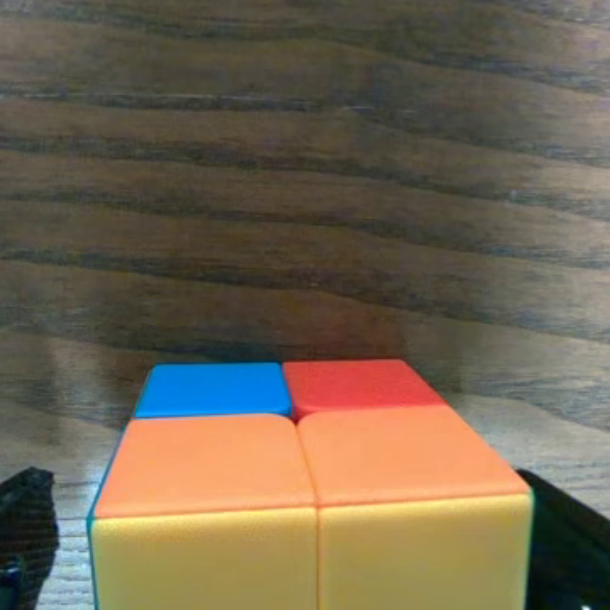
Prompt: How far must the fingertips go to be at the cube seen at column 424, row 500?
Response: 4.2 centimetres

